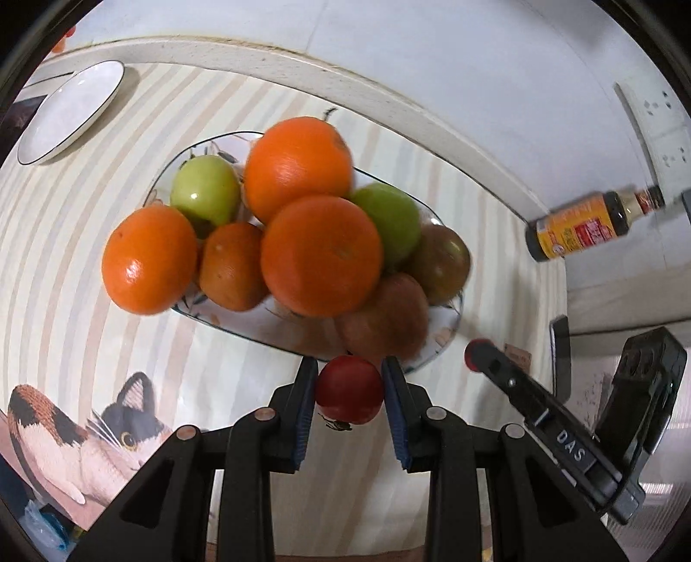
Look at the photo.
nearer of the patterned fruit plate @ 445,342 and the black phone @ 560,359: The patterned fruit plate
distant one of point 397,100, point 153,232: Point 397,100
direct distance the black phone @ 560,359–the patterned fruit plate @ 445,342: 0.30 metres
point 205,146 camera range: 0.17 metres
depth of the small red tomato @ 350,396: 0.11 metres
